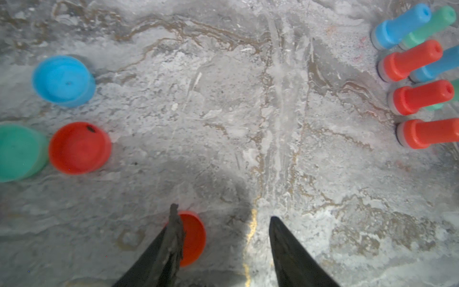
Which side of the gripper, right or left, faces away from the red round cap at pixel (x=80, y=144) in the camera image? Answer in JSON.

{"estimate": "right"}

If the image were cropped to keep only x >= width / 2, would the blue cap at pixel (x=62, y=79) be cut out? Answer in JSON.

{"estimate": "yes"}

